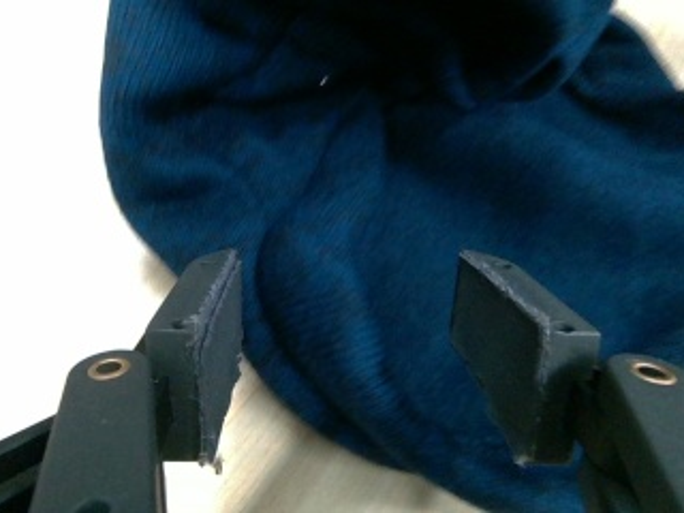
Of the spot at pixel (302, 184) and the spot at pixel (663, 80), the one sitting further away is the spot at pixel (663, 80).
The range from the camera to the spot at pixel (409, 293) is 0.142 m.
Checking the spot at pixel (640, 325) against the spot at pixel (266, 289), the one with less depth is the spot at pixel (266, 289).
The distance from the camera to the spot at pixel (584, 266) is 0.169 m.
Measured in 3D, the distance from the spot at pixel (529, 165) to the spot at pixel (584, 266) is 0.042 m.
